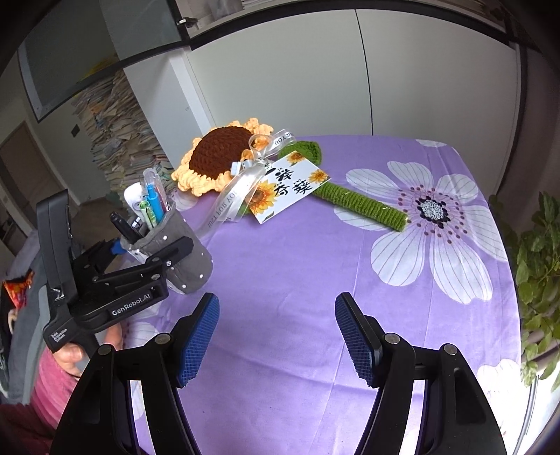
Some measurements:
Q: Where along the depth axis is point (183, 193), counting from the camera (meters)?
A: 0.40
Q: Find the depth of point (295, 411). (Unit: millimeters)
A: 135
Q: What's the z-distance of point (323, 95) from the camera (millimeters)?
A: 501
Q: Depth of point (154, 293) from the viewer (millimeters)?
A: 142
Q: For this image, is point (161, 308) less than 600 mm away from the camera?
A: Yes.
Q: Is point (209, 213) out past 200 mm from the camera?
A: Yes.
